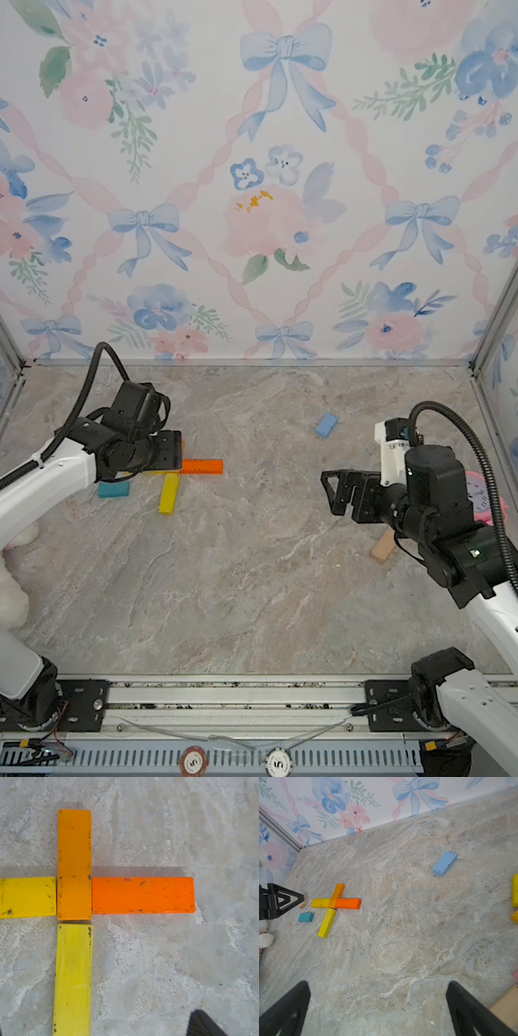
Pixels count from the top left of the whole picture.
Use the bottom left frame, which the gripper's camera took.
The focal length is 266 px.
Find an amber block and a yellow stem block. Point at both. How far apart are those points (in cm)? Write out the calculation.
Amber block: pixel (74, 864), depth ≈ 21.6 cm
Yellow stem block: pixel (71, 985), depth ≈ 20.6 cm
Gap across the image ≈ 8.8 cm
Depth gap = 21.6 − 20.6 = 1.0 cm
Distance = √(gap across the image² + depth gap²) = √(8.8² + 1.0²) = 8.9 cm
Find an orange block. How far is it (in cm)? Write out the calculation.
Pixel: (143, 895)
Edges: (92, 896), (194, 895)
Size in pixels = √((194 − 92)² + (896 − 895)²) = 102 px
Physical size ≈ 8.7 cm
Distance = focal length × physical size / size in pixels = 266 × 8.7 / 102 = 22.7 cm
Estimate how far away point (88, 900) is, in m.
0.215
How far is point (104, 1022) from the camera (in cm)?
21.9
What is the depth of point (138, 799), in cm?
24.5
